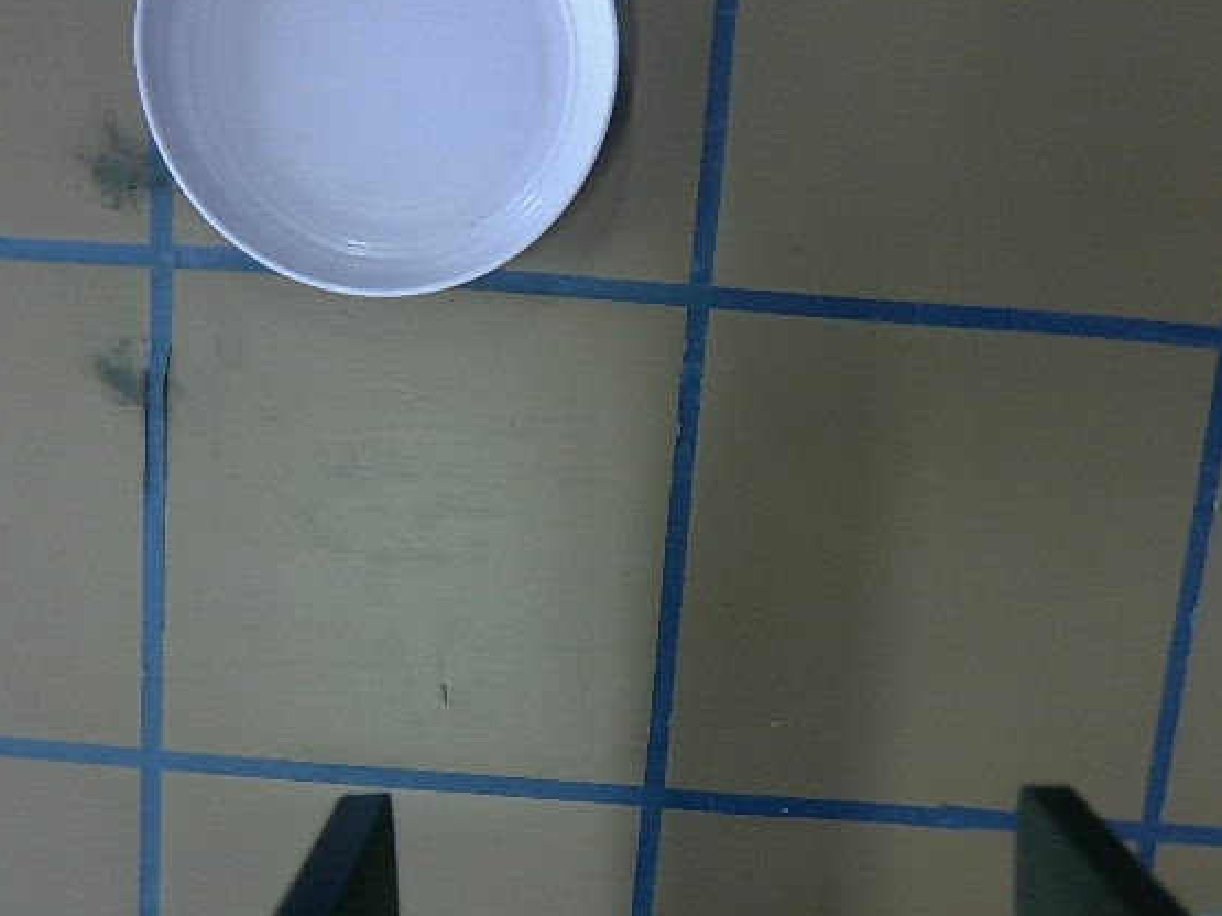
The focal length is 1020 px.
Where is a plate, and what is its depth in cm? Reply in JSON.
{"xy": [379, 91], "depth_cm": 44.0}
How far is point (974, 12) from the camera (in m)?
0.437
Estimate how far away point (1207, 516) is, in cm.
46.7
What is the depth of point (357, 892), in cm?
12.5
